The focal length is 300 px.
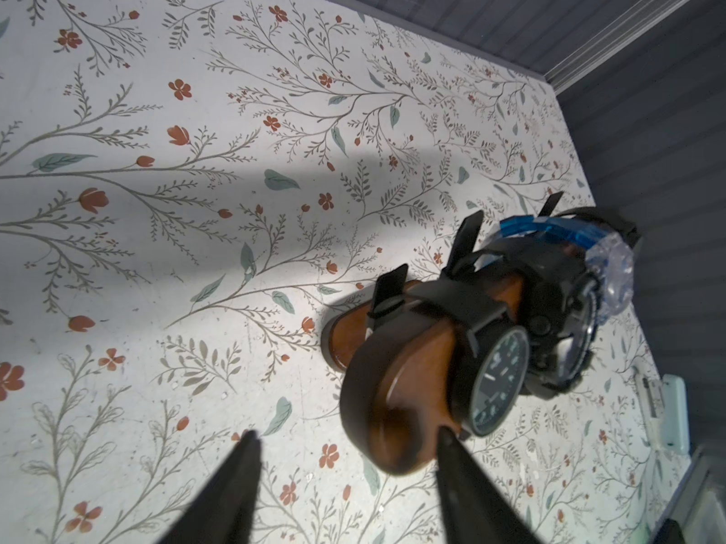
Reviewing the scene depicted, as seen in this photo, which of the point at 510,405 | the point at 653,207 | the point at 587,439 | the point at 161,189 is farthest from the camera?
the point at 653,207

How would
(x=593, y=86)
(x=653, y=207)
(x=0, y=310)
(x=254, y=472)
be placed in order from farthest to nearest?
1. (x=593, y=86)
2. (x=653, y=207)
3. (x=0, y=310)
4. (x=254, y=472)

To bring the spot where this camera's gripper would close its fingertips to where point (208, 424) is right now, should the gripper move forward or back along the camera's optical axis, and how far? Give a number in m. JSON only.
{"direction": "forward", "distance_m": 0.096}

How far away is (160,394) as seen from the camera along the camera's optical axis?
18.0 cm

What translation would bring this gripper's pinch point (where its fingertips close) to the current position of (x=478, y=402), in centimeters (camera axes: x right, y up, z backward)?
(4.5, 0.9, -1.1)

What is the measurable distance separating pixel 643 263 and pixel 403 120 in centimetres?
58.2

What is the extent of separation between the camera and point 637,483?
457 mm

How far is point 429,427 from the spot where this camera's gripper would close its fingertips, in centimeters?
2.9

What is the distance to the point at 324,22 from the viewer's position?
13.20 inches

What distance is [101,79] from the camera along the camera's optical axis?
202 millimetres

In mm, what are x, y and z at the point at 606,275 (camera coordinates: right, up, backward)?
(121, -2, -161)

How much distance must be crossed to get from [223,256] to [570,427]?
0.450 metres

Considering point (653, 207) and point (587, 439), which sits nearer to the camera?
point (587, 439)

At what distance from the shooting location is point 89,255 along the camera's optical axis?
0.176 meters

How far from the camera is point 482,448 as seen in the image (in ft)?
1.031

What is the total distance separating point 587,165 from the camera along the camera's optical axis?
0.689 metres

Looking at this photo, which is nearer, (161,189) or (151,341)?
(151,341)

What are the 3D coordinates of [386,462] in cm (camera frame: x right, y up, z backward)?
(0.7, -5.4, -9.4)

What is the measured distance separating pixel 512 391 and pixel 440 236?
0.251 meters

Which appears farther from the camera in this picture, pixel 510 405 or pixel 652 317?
pixel 652 317

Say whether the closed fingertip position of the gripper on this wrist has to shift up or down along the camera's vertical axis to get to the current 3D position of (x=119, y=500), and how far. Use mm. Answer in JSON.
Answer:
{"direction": "down", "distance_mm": 68}

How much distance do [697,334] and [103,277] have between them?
2.824ft

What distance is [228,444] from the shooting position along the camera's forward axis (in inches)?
7.66

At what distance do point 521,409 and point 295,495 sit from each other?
0.892ft

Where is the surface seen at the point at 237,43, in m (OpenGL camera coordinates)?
(-0.114, 0.194, -0.268)

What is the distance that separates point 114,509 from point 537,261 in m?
0.246

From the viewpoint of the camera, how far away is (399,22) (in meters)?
0.439
